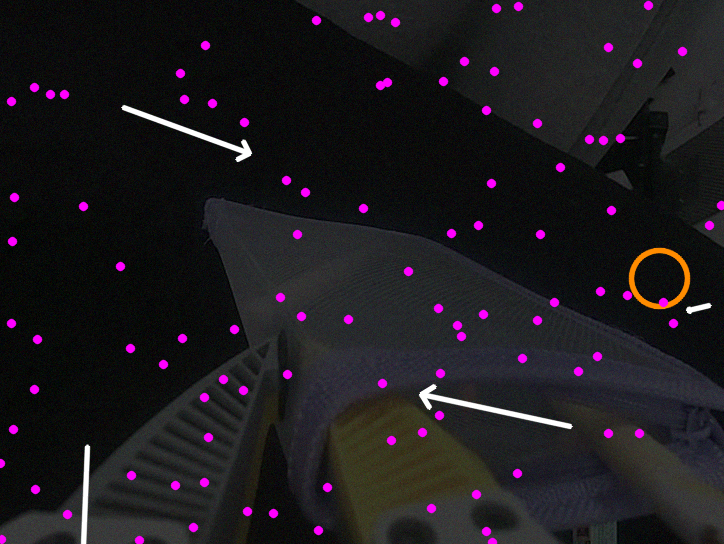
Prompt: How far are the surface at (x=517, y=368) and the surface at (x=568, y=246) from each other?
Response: approx 27.3 cm

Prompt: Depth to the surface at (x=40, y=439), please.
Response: About 22.2 cm.

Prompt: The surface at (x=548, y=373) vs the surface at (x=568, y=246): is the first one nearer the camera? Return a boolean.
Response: True

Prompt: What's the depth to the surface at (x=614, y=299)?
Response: Its depth is about 36.3 cm.

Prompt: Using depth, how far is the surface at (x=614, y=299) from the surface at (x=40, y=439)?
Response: Straight line: 33.7 cm.

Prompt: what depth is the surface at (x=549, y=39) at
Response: It's roughly 46.0 cm from the lens.

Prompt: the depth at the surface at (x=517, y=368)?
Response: Roughly 11.9 cm from the viewpoint.

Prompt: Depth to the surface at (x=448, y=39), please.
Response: Looks like 45.7 cm.

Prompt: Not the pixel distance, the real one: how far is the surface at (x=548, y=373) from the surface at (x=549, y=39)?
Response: Looks like 42.1 cm.

